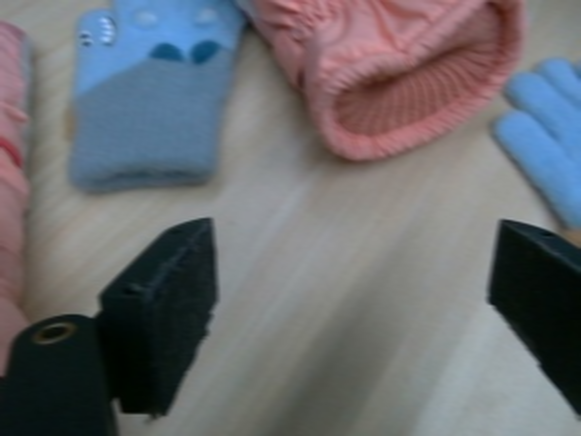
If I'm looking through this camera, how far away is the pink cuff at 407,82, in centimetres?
About 14.8 cm

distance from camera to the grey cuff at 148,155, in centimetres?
About 14.7 cm

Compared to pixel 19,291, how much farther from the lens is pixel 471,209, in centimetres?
About 3.4 cm

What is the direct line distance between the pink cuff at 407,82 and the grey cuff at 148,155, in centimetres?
About 10.1 cm

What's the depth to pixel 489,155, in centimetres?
About 17.1 cm

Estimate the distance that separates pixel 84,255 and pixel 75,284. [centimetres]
About 1.1 cm

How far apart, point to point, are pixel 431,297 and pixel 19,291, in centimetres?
About 13.6 cm

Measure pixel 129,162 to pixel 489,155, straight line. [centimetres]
About 15.0 cm

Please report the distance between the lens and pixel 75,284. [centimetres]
About 14.4 cm

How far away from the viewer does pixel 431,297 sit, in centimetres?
About 14.2 cm

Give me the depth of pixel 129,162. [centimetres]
About 14.7 cm

